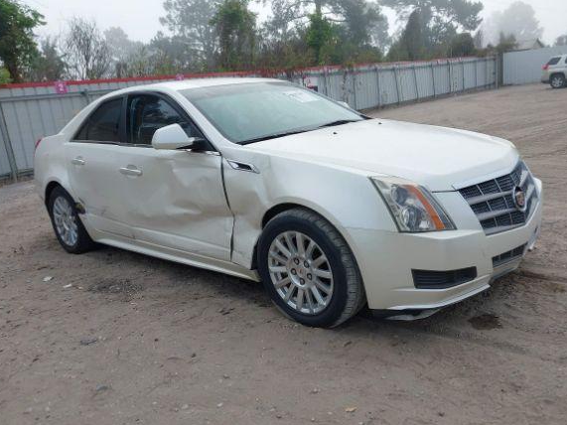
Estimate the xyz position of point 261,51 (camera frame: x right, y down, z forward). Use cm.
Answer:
(-93, -688, 2562)

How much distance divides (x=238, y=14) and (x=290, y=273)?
915 inches

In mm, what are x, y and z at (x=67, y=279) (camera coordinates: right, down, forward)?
(-1939, 601, 5359)

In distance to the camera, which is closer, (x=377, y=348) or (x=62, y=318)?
(x=377, y=348)

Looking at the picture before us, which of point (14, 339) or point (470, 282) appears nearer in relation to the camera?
point (470, 282)

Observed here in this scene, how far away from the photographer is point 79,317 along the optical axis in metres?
4.43

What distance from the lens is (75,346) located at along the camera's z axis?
3.96 metres

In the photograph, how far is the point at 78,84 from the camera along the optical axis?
47.4 ft

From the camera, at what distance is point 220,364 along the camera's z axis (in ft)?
11.6

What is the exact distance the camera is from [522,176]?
4068mm

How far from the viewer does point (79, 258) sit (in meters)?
5.97

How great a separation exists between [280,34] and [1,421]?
45.9 meters

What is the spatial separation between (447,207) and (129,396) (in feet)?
6.73

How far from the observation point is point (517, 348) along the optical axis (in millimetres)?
3390

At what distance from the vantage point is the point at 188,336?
3.95m

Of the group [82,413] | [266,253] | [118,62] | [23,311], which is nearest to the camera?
[82,413]

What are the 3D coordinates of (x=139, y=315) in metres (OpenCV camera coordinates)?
(-1.05, 0.75, 4.37)

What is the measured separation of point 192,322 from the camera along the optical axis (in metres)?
4.16

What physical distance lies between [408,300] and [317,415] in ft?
2.90

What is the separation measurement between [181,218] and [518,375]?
2.61 meters

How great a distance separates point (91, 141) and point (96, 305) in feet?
5.50

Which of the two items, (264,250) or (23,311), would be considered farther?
(23,311)

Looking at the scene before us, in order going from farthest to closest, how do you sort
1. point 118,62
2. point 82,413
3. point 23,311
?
point 118,62 > point 23,311 > point 82,413
